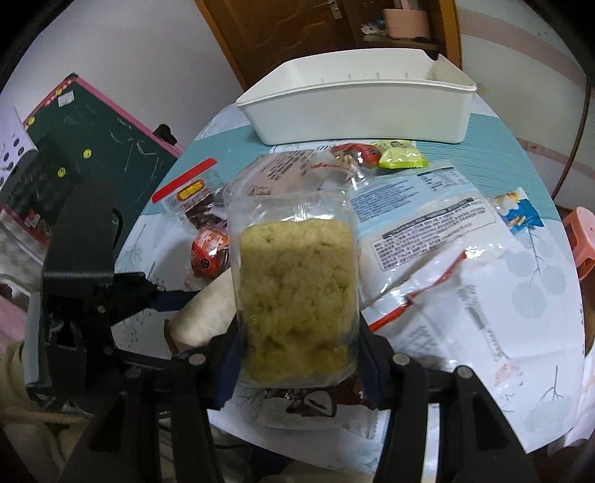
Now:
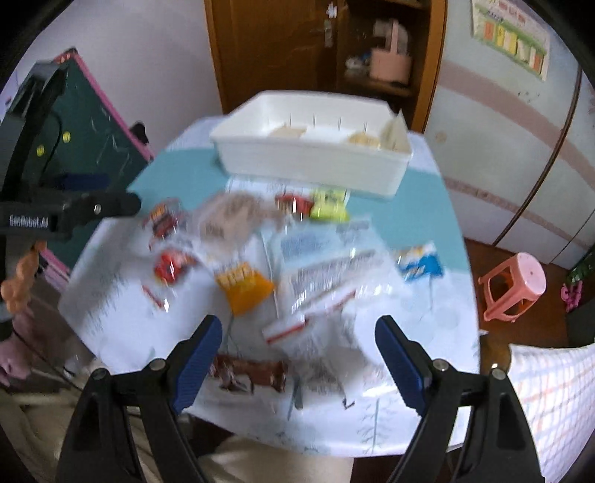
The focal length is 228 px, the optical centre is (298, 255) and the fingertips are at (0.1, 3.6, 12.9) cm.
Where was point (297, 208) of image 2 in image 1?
[362, 156]
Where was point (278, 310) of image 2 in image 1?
[363, 295]
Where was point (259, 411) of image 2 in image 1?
[342, 436]
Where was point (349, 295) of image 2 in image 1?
[458, 257]
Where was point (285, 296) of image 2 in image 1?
[371, 272]
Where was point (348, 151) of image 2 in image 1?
[405, 84]
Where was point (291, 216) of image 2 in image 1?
[356, 167]
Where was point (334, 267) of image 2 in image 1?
[429, 221]
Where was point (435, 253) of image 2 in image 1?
[528, 200]
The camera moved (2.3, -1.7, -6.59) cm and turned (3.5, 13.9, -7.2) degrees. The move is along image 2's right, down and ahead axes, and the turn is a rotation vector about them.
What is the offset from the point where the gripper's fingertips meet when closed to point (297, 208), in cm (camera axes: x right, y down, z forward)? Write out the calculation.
In image 1: (362, 156)
Lens distortion: too large to triangulate
Estimated depth ≈ 27.1 cm
Right of the camera ≈ 0.0 cm
Down from the camera ≈ -5.7 cm
Offset = (right, down, depth) − fingertips = (0.0, -5.7, 27.1) − (0.1, 3.6, 12.9) = (-0.1, -9.3, 14.2) cm
Would closing now pinch that exact spot? no
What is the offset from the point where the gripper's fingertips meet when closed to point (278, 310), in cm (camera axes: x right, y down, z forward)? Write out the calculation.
In image 1: (363, 295)
Lens distortion: too large to triangulate
Estimated depth ≈ 22.4 cm
Right of the camera = (x − centre x) × depth / focal length = (278 − 298) × 22.4 / 228 = -2.0 cm
Down from the camera = (y − centre y) × depth / focal length = (310 − 255) × 22.4 / 228 = 5.4 cm
Offset = (right, down, depth) − fingertips = (-2.0, 5.4, 22.4) − (0.1, 3.6, 12.9) = (-2.1, 1.8, 9.5) cm
Would closing now pinch that exact spot? no
